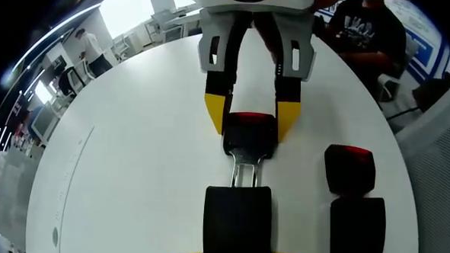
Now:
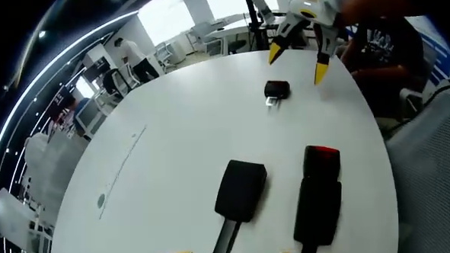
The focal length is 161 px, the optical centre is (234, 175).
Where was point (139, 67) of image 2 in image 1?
[95, 63]
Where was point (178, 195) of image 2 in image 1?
[143, 236]
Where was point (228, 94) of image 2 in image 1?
[196, 75]
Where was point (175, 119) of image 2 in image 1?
[127, 114]
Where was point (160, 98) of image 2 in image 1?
[110, 91]
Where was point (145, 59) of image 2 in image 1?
[102, 55]
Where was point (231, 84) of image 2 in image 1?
[199, 63]
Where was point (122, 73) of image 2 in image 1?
[78, 71]
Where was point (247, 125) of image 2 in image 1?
hidden
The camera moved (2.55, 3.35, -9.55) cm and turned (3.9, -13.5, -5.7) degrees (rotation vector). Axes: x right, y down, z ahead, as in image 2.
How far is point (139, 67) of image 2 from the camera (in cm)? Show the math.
Match in image 1: (95, 63)
Lens distortion: too large to triangulate
Estimated depth: about 214.8 cm
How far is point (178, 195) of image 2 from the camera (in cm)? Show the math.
Match in image 1: (143, 236)
Lens distortion: too large to triangulate
Estimated depth: about 25.2 cm
